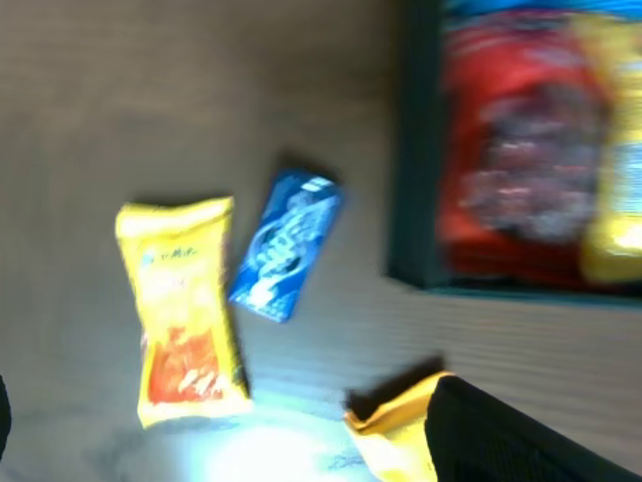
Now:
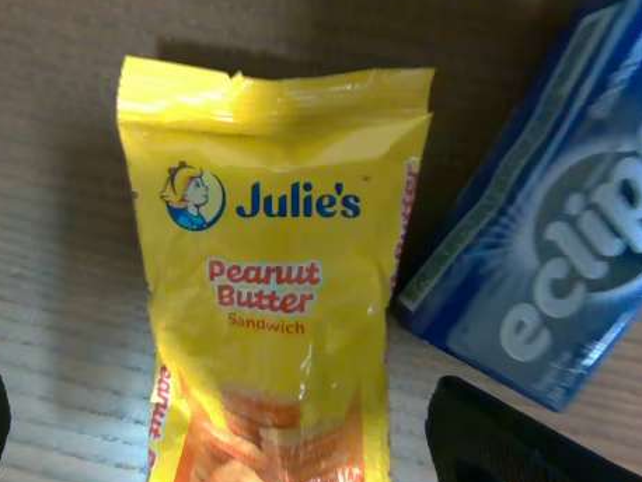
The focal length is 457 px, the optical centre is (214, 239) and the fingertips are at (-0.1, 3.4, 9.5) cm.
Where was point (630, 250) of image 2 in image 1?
[286, 259]
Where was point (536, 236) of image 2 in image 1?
[255, 258]
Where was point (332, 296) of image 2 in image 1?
[190, 288]
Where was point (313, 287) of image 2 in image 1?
[187, 282]
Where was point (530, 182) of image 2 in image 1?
[252, 240]
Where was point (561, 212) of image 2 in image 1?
[261, 249]
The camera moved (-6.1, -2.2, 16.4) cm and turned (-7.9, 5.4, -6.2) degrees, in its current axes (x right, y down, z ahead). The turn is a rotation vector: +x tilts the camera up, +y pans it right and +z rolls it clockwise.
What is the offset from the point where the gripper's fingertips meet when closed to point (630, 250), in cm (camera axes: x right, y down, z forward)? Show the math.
In image 1: (286, 259)
Lens distortion: small
With the camera's turn undone = (286, 259) rotated by (7.9, -5.4, 6.2) degrees = (243, 201)
Shift in x = 243 - 630 = -387 px
Pixels from centre = 243 - 214 = 29 px
Depth = (focal length * move right - pixels from centre * move ahead) / shift = (457 * (-6.1) - 29 * 16.4) / (-387) = (-2787.7 - 475.6) / (-387) = -3263.3 / (-387) = 8.4 cm
Right of the camera = (x - centre x) * depth / focal length = (630 - 214) * 8.4 / 457 = 7.6 cm
Down from the camera = (y - centre y) * depth / focal length = (250 - 239) * 8.4 / 457 = 0.2 cm
From the fingertips = (right, down, depth) - fingertips = (7.6, 0.2, 8.4) - (-0.1, 3.4, 9.5) = (7.7, -3.2, -1.1) cm
Between the fingers? no
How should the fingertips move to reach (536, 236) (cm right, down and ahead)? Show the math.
In image 1: (255, 258)
Lens distortion: small
With the camera's turn undone = (255, 258) rotated by (7.9, -5.4, 6.2) degrees = (213, 197)
Shift in x = 213 - 536 = -323 px
Pixels from centre = 213 - 214 = -1 px
Depth = (focal length * move right - pixels from centre * move ahead) / shift = (457 * (-6.1) - (-1) * 16.4) / (-323) = (-2787.7 - (-16.4)) / (-323) = -2771.3 / (-323) = 8.6 cm
Right of the camera = (x - centre x) * depth / focal length = (536 - 214) * 8.6 / 457 = 6.1 cm
Down from the camera = (y - centre y) * depth / focal length = (236 - 239) * 8.6 / 457 = -0.1 cm
From the fingertips = (right, down, depth) - fingertips = (6.1, -0.1, 8.6) - (-0.1, 3.4, 9.5) = (6.2, -3.5, -0.9) cm
Between the fingers? no
